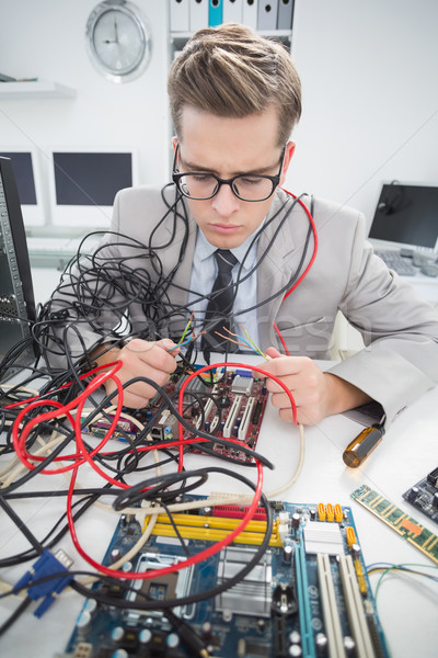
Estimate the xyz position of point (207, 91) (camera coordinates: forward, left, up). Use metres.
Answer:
(0.79, 0.03, 0.52)

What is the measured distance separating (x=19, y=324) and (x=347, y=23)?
248 centimetres

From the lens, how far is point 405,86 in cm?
217

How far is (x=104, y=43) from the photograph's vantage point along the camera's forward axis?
7.66ft

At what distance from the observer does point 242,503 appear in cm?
52

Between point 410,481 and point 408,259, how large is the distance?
2163 millimetres

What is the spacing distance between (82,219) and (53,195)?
0.79ft

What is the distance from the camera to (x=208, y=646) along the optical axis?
14.4 inches

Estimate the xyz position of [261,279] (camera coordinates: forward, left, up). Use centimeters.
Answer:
(112, -13, 15)

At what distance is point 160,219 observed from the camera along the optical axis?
3.90 feet

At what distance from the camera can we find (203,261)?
1.15 metres

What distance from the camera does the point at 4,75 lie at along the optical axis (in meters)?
2.42

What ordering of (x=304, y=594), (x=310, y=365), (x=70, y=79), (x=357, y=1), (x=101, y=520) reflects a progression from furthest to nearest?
(x=70, y=79) > (x=357, y=1) > (x=310, y=365) > (x=101, y=520) > (x=304, y=594)

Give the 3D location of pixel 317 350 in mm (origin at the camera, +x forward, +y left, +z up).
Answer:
(1306, -354, -77)

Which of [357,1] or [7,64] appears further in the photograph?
[7,64]

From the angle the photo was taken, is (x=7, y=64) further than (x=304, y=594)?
Yes

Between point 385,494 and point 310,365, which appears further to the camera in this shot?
point 310,365

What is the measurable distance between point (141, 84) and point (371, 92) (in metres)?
1.47

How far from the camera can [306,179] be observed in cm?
247

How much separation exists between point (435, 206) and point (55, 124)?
8.53ft

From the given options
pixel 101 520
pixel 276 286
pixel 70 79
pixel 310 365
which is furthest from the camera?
pixel 70 79

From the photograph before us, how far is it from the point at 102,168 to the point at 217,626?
2499mm

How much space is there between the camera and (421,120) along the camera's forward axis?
2.23m
